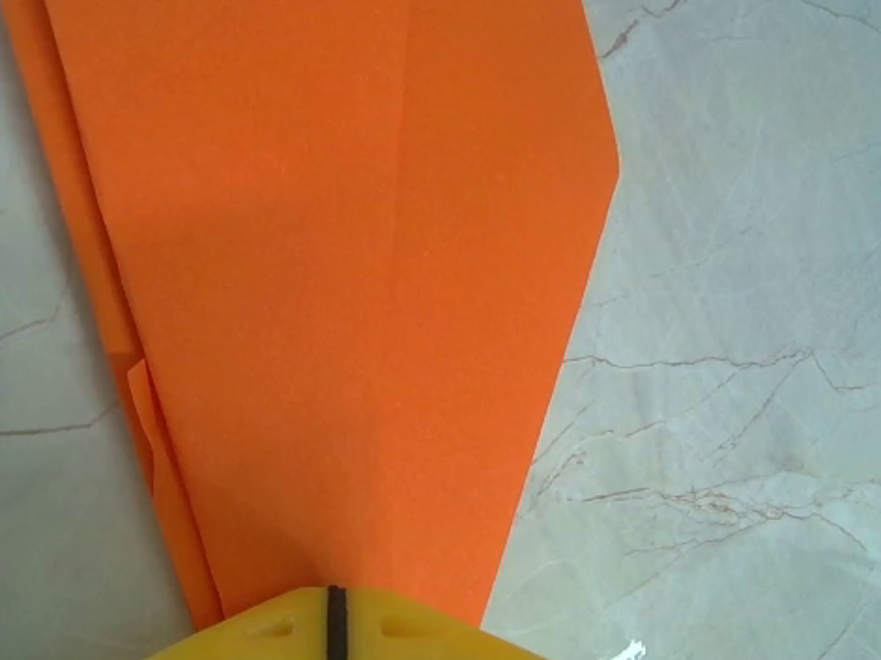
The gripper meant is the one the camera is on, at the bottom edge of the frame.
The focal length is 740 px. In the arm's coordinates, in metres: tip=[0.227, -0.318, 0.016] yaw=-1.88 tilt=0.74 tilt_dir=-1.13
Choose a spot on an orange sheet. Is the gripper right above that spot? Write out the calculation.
Orange sheet: pixel (339, 103)
Going straight down, the gripper lands at: (322, 624)
Error right in the image ≈ 0.001 m
Error up in the image ≈ 0.068 m
Image right, in the arm's axes = (cos(yaw), sin(yaw)) = (cos(-1.88), sin(-1.88)) = (-0.304, -0.953)
Image up, in the arm's axes = (-sin(yaw), cos(yaw)) = (0.953, -0.304)
Move = error right · image right + error up · image up = 0.001 · (-0.304, -0.953) + 0.068 · (0.953, -0.304) = (0.065, -0.022) m
New position = tip + move = (0.227, -0.318) + (0.065, -0.022) = (0.292, -0.340) m
Length of the move = √(0.065² + (-0.022)²) = 0.069 m
Lined up (within 0.02 m)? 0.069 ≥ 0.02, so no
